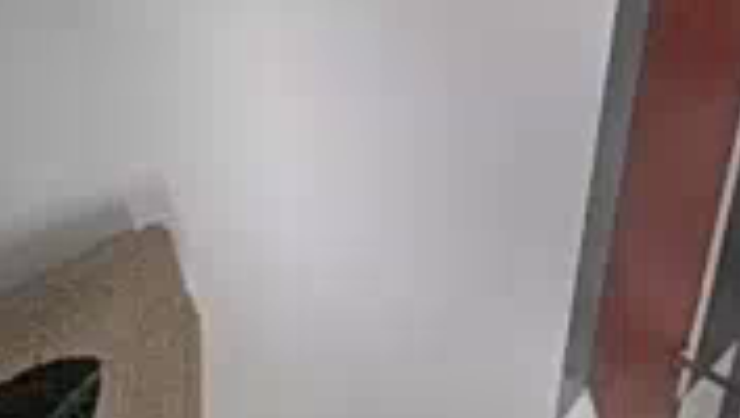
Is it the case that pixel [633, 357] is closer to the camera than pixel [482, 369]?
no
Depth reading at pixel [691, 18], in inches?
about 103.8 inches
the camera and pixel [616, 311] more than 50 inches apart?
yes
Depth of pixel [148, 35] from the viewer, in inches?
about 12.8 inches
